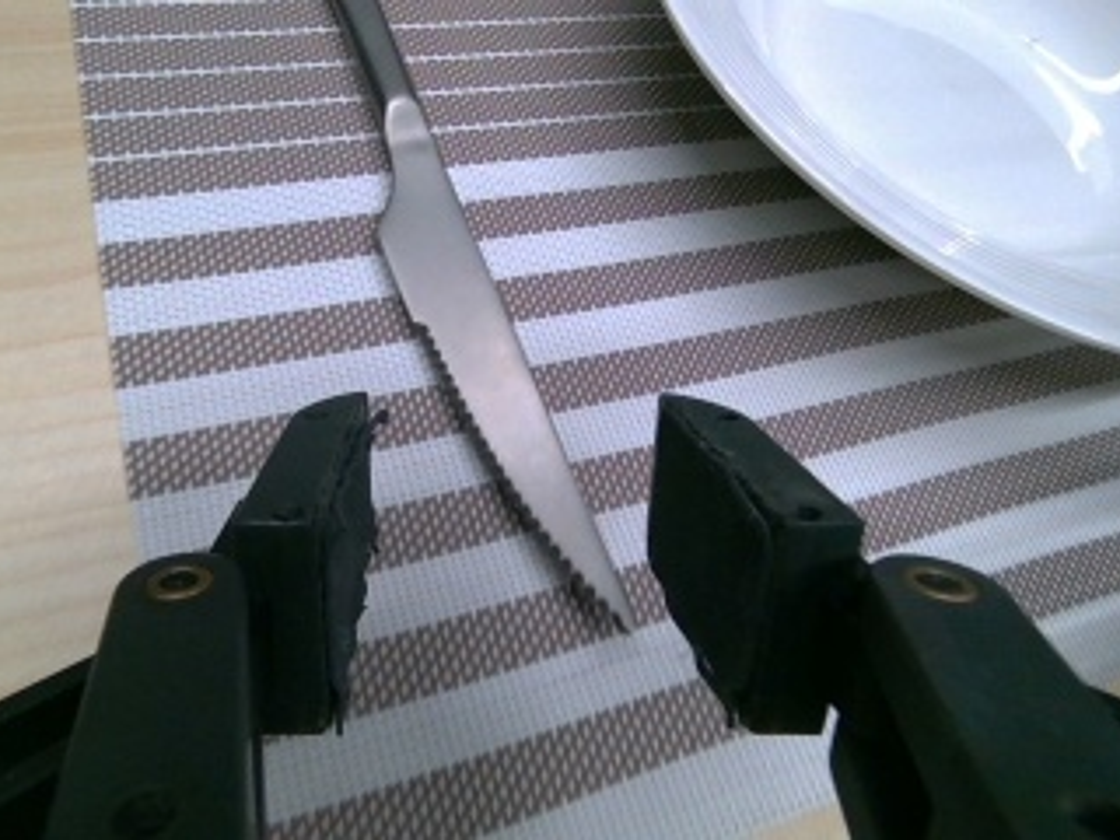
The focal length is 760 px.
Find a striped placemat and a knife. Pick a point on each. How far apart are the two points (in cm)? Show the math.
Striped placemat: at (236, 264), depth ≈ 16.0 cm
Knife: at (474, 330), depth ≈ 16.1 cm
Offset in the image plane ≈ 5.2 cm
Depth offset = 16.1 - 16.0 = 0.1 cm
Total distance = sqrt(offset in the image plane^2 + depth offset^2) = sqrt(5.2^2 + 0.1^2) = 5.2 cm
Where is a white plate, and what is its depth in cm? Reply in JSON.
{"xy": [971, 159], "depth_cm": 21.0}
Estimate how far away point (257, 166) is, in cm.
17.2
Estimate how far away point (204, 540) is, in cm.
13.3
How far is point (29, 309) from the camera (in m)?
0.147
